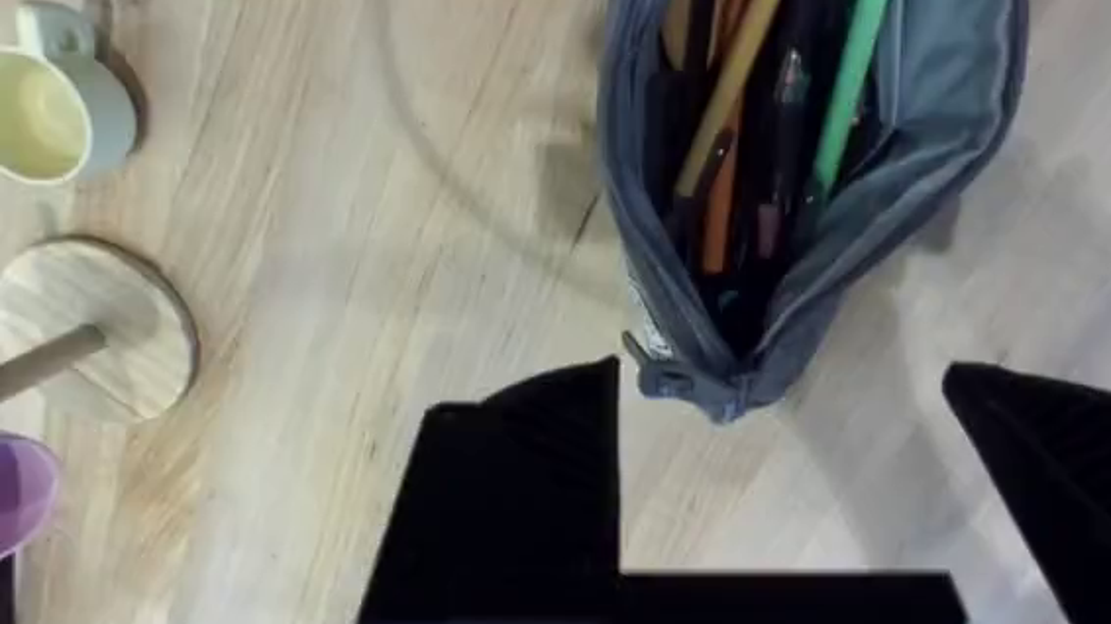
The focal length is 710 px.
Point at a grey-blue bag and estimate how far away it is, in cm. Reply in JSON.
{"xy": [825, 256], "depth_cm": 25.3}
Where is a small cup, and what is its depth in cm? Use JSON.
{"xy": [50, 120], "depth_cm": 31.8}
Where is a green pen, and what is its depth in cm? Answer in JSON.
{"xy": [856, 59], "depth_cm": 25.3}
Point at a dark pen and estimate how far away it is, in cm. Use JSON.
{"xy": [786, 128], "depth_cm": 27.1}
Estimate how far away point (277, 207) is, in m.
0.34
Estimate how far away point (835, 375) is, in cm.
35.5
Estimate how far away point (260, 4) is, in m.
0.31
